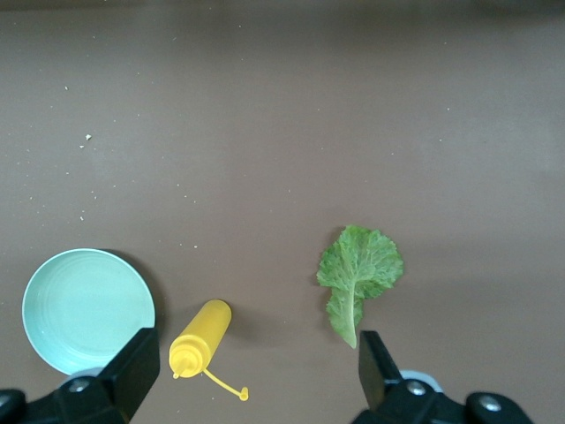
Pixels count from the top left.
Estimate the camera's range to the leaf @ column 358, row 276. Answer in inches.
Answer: About 19.4 inches from the camera.
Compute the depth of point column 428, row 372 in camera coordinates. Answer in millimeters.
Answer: Depth: 525 millimeters.
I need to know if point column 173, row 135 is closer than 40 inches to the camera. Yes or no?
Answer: Yes.
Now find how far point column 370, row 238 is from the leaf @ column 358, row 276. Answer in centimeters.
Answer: It's about 5.8 centimeters.
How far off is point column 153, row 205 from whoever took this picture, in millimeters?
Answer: Roughly 512 millimeters from the viewpoint.
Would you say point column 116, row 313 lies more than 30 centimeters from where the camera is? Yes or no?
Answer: Yes.
